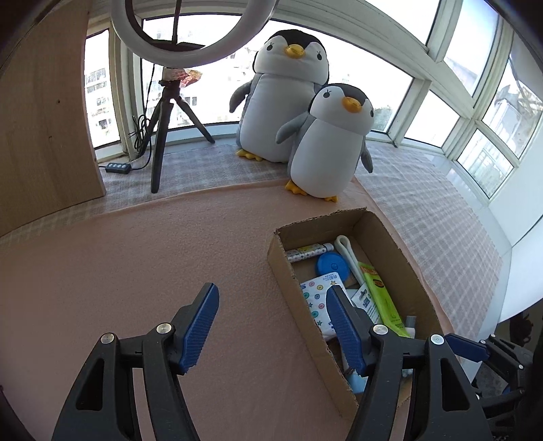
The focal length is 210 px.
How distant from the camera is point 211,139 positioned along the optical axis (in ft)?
1.417

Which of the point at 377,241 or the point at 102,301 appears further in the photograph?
the point at 377,241

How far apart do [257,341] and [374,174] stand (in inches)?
19.70

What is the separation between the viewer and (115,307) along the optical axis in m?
0.200

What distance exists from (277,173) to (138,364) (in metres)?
0.401

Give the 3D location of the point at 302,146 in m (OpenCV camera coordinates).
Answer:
(0.048, -0.136, 0.313)

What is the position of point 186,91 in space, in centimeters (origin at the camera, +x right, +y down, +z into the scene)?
(-19.2, -31.4, 36.2)

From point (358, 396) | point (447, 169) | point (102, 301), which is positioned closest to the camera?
point (358, 396)

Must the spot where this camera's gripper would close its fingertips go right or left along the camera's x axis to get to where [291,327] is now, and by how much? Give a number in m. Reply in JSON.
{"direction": "right", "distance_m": 0.023}

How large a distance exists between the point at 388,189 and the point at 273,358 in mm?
477

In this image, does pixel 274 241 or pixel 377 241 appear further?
pixel 377 241

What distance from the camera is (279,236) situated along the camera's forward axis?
0.830ft

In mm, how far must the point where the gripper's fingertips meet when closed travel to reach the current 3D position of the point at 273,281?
143

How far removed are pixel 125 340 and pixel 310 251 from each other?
9.79 inches

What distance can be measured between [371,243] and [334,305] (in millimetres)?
242

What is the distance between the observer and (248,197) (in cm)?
35.6

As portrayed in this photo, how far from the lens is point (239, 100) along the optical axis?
36.8 centimetres

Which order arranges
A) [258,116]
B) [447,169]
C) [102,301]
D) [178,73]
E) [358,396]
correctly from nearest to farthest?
1. [358,396]
2. [102,301]
3. [178,73]
4. [258,116]
5. [447,169]

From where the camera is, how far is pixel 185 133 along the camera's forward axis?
42.8 cm

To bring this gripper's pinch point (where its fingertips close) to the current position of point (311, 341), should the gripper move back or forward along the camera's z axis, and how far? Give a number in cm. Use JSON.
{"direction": "forward", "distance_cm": 6.9}

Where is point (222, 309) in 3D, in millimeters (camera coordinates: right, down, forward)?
(-60, 95, 236)

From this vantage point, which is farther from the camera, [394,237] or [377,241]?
[394,237]

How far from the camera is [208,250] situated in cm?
28.1

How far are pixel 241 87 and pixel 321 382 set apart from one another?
0.511m

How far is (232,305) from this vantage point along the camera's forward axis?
0.242 metres

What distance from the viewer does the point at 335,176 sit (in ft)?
1.077

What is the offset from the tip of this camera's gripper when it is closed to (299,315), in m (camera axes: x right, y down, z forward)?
(0.030, 0.058, 0.087)
